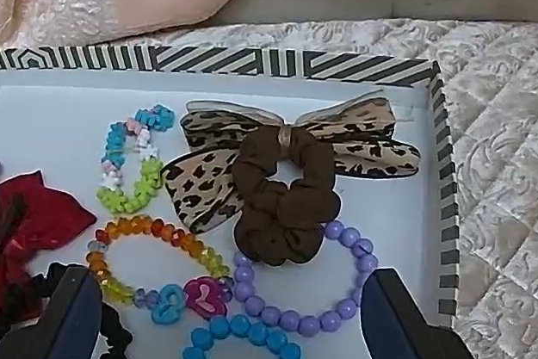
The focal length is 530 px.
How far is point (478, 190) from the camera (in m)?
0.268
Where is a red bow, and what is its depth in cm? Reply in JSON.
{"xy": [38, 216], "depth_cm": 27.9}
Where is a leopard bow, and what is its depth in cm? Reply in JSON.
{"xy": [358, 126], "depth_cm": 27.7}
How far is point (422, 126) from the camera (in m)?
0.300
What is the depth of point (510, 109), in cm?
30.7
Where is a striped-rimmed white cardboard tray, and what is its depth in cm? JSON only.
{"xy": [43, 107], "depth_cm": 37.4}
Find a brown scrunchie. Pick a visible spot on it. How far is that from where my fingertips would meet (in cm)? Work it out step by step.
Where the fingertips would meet: at (227, 291), depth ≈ 12.9 cm
Brown scrunchie: at (282, 219), depth ≈ 23.7 cm
Forward = object depth − fingertip depth = 23.7 − 12.9 = 10.8 cm
Right of the fingertips ≈ 2.6 cm
Down from the fingertips ≈ -0.3 cm
Total distance = √(forward² + right² + down²) = √(10.8² + 2.6² + (-0.3)²) = 11.1 cm
